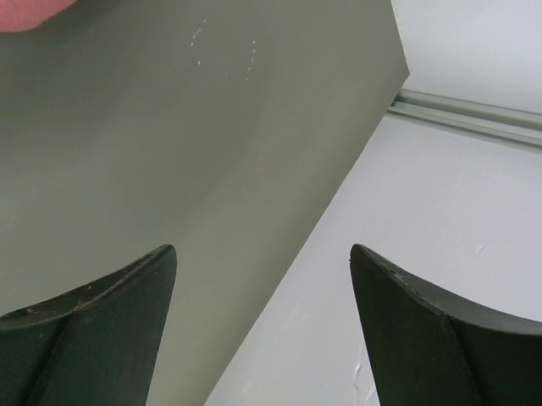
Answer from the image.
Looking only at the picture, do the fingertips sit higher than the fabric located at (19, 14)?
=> No
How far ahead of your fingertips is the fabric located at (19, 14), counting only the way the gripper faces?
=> Approximately 7.2 cm
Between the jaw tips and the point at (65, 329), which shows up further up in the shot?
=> The jaw tips
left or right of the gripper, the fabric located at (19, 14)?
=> Left
